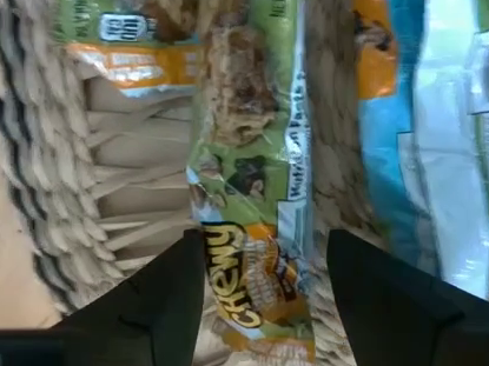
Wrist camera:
Question: In a horizontally flipped copy of this photo, which side of the blue-and-silver bar at [451, 128] would the green-wrapped bar at [253, 199] be on: left or right?
Answer: right

Question: If a tape measure were stretched from the blue-and-silver bar at [451, 128] to the green-wrapped bar at [253, 199], which way would it unroll in the image, left or right?
Answer: left

